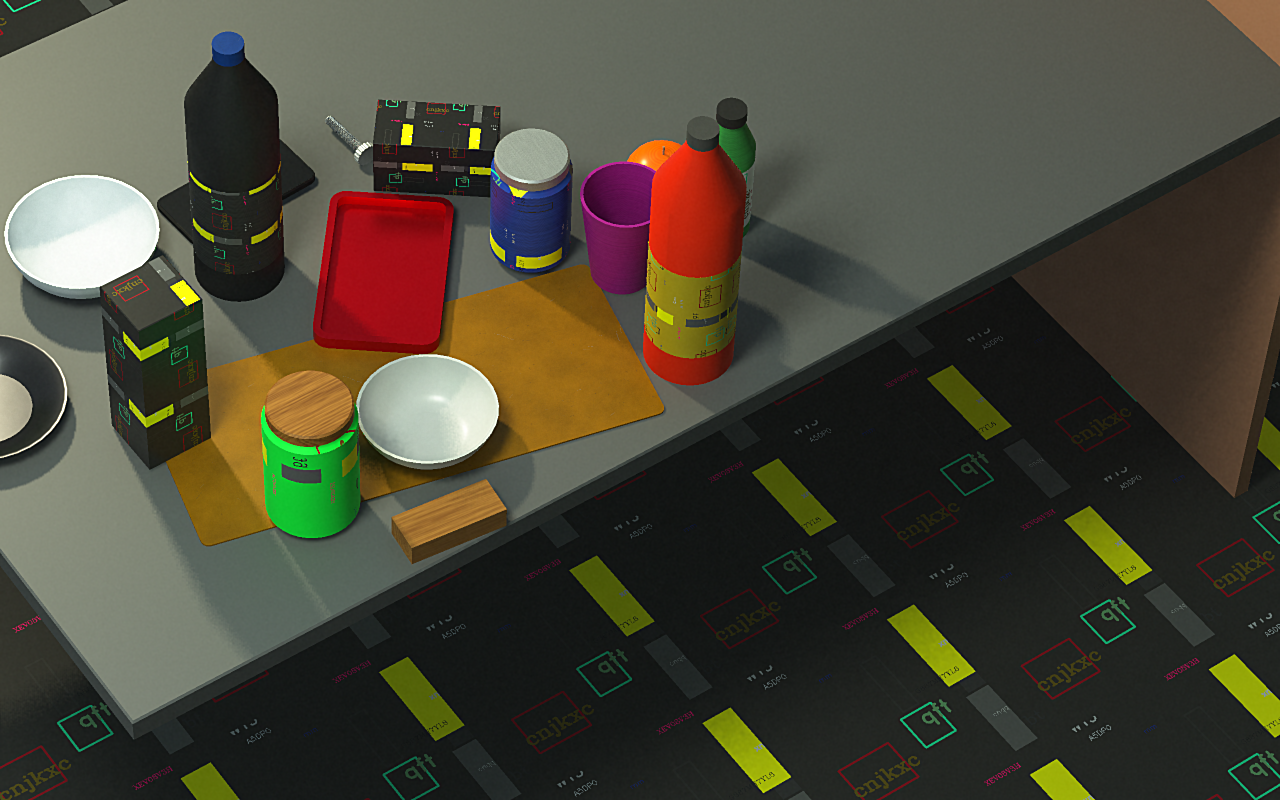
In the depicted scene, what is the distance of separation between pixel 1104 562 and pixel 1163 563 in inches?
2.62

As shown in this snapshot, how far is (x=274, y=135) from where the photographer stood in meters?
4.055

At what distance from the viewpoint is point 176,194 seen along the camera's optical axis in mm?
4271

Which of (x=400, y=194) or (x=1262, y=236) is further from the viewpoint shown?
(x=1262, y=236)

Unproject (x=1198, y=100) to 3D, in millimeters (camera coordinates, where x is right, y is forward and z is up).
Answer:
(572, 4417, 307)

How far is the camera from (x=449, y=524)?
157.22 inches

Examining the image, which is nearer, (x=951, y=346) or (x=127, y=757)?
(x=127, y=757)

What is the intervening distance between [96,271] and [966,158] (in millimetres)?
880

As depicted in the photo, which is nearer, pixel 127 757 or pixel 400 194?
pixel 400 194

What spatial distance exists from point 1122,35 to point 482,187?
704 mm

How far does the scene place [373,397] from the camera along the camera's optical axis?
408.6 cm

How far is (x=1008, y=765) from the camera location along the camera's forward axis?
4.656 m

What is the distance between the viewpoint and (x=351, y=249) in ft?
13.897

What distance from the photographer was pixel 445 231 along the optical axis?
424.1 cm

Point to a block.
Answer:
[449, 521]

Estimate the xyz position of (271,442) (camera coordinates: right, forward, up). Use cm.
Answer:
(-33.4, 391.6, -3.9)

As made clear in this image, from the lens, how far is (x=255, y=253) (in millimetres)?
4147

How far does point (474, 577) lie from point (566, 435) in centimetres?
72.7
